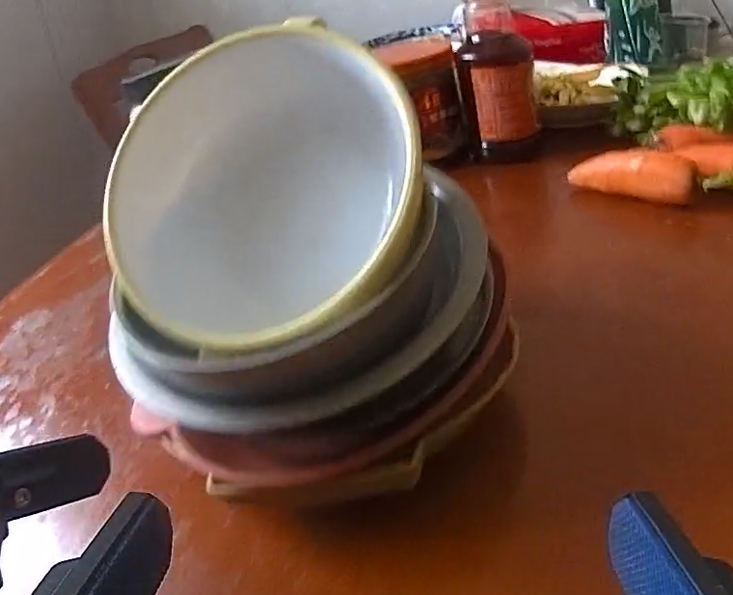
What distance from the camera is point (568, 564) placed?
0.168 meters

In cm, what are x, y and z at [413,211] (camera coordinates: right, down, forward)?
(1.4, -2.6, 17.7)

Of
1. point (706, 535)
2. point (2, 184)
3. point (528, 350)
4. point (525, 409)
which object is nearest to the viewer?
point (706, 535)

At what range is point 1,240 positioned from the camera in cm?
109.6

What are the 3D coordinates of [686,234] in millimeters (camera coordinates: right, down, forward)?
(187, -39, 313)

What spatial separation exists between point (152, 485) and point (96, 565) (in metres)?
0.169

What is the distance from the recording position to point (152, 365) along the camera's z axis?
0.187 metres

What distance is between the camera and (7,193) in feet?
3.612

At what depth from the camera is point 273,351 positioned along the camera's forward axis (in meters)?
0.175

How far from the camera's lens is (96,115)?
1.034 metres

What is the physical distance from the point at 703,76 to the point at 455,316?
36.1 centimetres

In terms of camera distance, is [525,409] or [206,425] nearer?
[206,425]

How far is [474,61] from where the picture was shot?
43.0 centimetres

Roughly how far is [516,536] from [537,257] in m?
0.182

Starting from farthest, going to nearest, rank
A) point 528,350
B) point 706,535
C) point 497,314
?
1. point 528,350
2. point 497,314
3. point 706,535

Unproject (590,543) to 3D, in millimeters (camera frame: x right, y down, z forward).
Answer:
(72, 79, 172)

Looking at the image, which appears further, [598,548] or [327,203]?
[327,203]

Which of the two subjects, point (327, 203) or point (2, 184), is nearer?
point (327, 203)

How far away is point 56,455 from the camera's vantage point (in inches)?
5.49

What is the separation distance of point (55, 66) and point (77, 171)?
0.262 meters

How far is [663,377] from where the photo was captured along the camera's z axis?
22.5 cm

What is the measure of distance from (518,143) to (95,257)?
0.376 metres

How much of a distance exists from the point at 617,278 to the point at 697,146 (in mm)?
144
